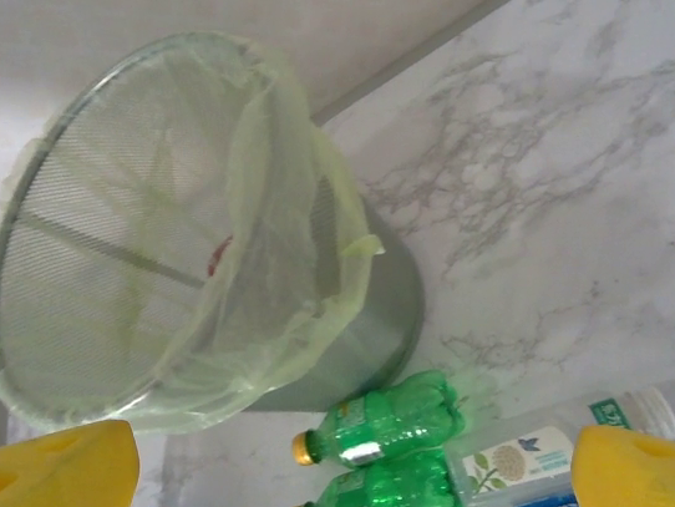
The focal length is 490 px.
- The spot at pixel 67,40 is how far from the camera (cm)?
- about 50.7 centimetres
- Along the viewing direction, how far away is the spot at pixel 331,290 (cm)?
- about 29.2 centimetres
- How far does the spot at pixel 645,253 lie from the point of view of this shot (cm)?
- about 40.3 centimetres
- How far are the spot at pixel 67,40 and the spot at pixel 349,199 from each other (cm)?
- about 38.2 centimetres
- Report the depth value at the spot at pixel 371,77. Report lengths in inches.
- about 25.1 inches
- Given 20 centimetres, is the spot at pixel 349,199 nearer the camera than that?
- no
